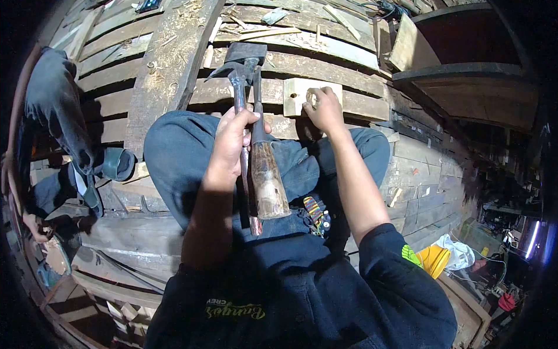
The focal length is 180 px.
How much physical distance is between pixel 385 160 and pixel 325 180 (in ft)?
0.600

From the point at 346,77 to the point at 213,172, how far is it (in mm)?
503

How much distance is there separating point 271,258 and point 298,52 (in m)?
0.542

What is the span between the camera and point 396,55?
496 millimetres

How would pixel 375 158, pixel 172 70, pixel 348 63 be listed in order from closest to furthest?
pixel 172 70, pixel 375 158, pixel 348 63

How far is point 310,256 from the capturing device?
0.326 meters

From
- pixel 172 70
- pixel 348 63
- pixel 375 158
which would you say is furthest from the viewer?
pixel 348 63

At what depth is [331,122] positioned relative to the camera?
0.376m

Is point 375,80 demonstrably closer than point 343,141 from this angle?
No

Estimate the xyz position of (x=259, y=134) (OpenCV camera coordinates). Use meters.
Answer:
(-0.030, -0.061, 0.268)

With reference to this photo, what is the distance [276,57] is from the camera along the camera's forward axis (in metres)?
0.437

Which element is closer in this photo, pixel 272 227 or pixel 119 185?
pixel 272 227

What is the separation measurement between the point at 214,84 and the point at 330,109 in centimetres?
30.6

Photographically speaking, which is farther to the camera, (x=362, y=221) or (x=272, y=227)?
(x=272, y=227)

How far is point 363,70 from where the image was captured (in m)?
0.508

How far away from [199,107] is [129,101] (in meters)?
0.248

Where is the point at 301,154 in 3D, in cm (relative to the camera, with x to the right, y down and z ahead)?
(6.1, -5.5, 48.6)

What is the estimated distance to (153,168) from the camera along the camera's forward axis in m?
0.264

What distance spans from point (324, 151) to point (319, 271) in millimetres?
300

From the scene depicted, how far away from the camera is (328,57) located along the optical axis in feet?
1.526

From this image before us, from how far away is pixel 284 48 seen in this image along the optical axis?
1.430 ft

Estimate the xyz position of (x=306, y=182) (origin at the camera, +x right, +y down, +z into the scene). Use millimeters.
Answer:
(73, 22, 473)

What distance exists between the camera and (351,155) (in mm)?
352
